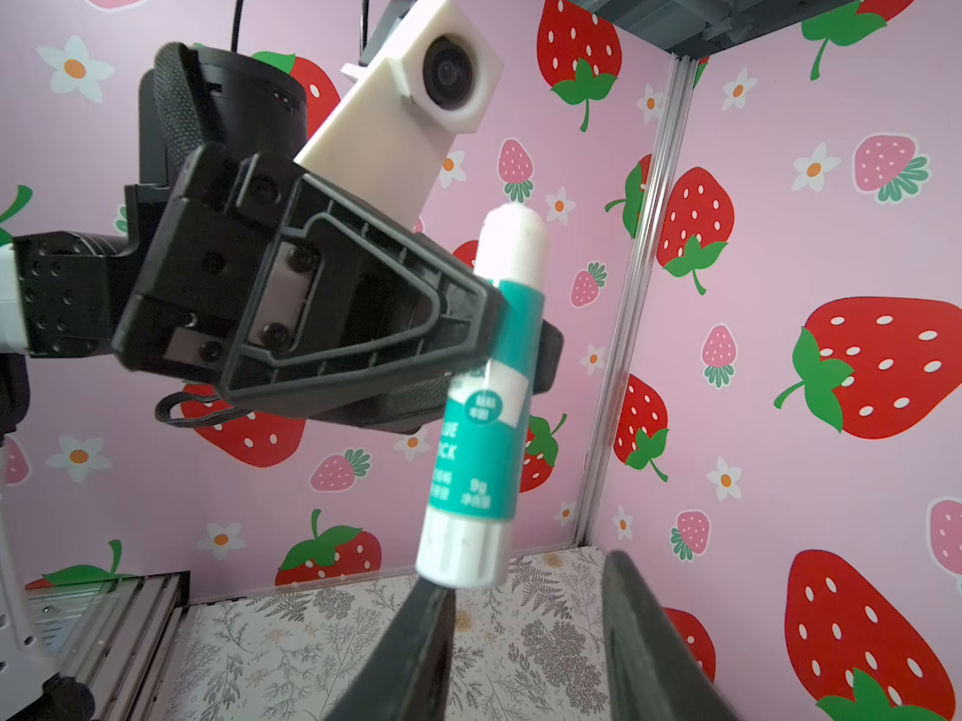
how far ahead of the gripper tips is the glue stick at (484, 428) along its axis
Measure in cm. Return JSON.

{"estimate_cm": 1.4}

